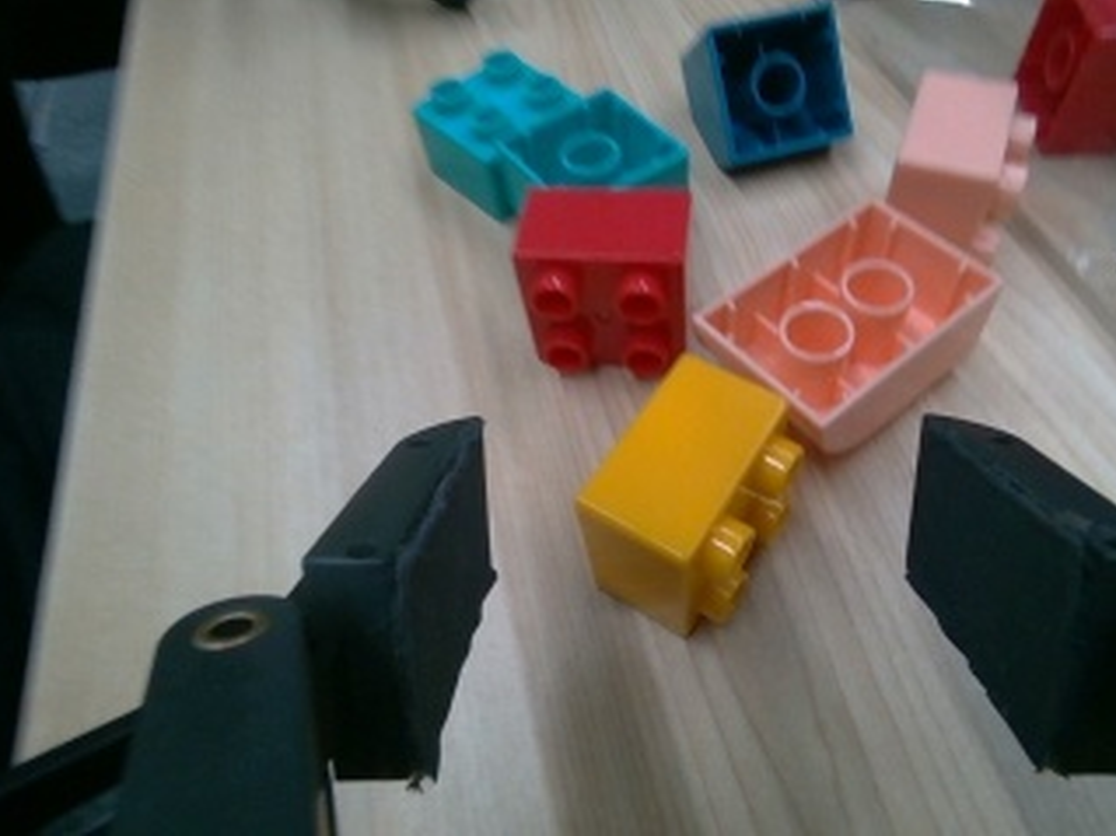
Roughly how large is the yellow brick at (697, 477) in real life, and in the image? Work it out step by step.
Actual span: about 4.1 cm
Endpoints: (628, 602), (751, 382)
Apparent span = sqrt((751 - 628)^2 + (602 - 382)^2) = 252 px
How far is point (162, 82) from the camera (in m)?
0.233
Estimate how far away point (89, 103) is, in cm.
128.3
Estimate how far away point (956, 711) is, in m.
0.119
